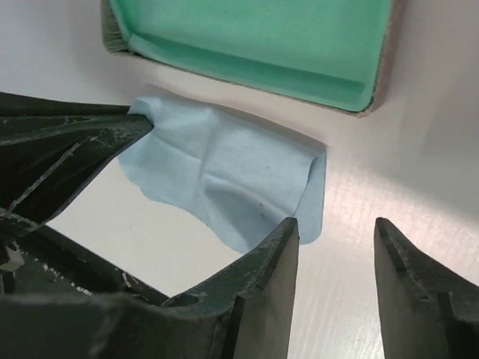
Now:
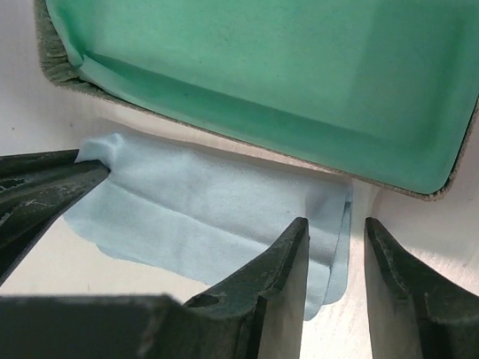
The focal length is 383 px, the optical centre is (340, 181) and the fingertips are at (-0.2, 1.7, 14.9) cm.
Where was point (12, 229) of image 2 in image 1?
[81, 160]
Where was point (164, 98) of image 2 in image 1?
[182, 58]
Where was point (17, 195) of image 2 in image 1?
[83, 128]
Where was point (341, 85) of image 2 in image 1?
[301, 36]
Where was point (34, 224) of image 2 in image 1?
[96, 160]
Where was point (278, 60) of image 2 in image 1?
[258, 22]
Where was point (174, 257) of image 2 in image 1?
[192, 199]
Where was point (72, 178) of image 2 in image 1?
[123, 124]
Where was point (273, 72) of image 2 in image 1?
[255, 32]
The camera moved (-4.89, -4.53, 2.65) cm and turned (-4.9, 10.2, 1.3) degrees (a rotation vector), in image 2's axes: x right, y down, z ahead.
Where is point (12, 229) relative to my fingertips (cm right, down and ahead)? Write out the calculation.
Same point in image 1: (81, 160)
Lens distortion: small
Without the rotation = (81, 160) rotated by (4.9, -10.2, -1.3) degrees = (-37, 129)
Shift in y = 129 - 229 = -100 px
Pixels from centre = 129 - 181 = -52 px
Depth = (focal length * move down - pixels from centre * move ahead) / shift = (383 * (-4.53) - (-52) * 2.65) / (-100) = (-1734.99 - (-137.8)) / (-100) = -1597.19 / (-100) = 16.0 cm
Right of the camera ≈ -13.9 cm
Down from the camera ≈ 2.0 cm
Offset = (right, down, depth) - fingertips = (-13.9, 2.0, 16.0) - (-0.2, 1.7, 14.9) = (-13.7, 0.3, 1.1) cm
Between the fingers? no
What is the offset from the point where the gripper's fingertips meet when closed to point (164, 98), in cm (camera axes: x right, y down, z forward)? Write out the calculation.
Same point in image 1: (182, 58)
Lens distortion: small
Without the rotation = (182, 58) rotated by (4.9, -10.2, -1.3) degrees = (84, 11)
Shift in y = 11 - 98 = -87 px
Pixels from centre = 11 - 181 = -170 px
Depth = (focal length * move down - pixels from centre * move ahead) / shift = (383 * (-4.53) - (-170) * 2.65) / (-87) = (-1734.99 - (-450.5)) / (-87) = -1284.49 / (-87) = 14.8 cm
Right of the camera = (x - centre x) * depth / focal length = (164 - 340) * 14.8 / 383 = -6.8 cm
Down from the camera = (y - centre y) * depth / focal length = (98 - 181) * 14.8 / 383 = -3.2 cm
Offset = (right, down, depth) - fingertips = (-6.8, -3.2, 14.8) - (-0.2, 1.7, 14.9) = (-6.6, -4.9, -0.1) cm
Between the fingers? no
